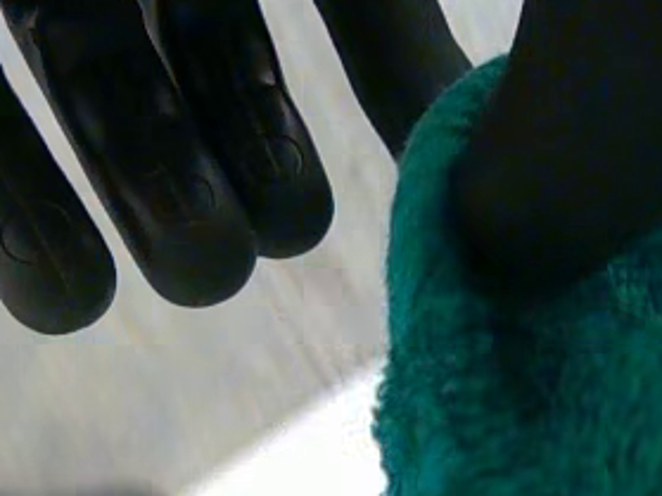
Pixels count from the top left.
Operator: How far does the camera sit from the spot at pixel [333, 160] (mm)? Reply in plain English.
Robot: Along the camera's viewing axis, the spot at pixel [333, 160] is 743mm out.
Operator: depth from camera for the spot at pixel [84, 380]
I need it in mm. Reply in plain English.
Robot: The distance from the camera to the spot at pixel [84, 380] comes out to 678mm.
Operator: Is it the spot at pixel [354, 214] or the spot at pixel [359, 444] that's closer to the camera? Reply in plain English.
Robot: Checking the spot at pixel [354, 214] against the spot at pixel [359, 444], the one with less depth is the spot at pixel [359, 444].
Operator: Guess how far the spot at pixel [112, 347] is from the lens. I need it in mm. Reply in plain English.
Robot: The camera depth at the spot at pixel [112, 347] is 685mm.
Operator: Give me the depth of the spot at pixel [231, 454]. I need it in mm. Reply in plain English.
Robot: Seen from the camera, the spot at pixel [231, 454] lies at a depth of 724mm.
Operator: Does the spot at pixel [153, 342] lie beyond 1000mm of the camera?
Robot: No
